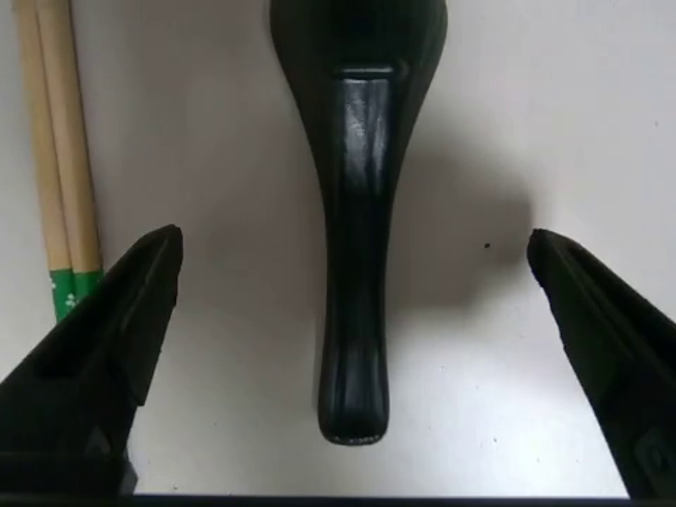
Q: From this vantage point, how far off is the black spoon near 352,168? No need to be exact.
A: I'd say 4 inches.
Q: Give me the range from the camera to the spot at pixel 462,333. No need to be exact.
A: The camera is 5 inches from the spot at pixel 462,333.
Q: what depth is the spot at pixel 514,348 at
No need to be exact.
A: Depth: 5 inches.
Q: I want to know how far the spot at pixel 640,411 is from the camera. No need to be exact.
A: Around 3 inches.
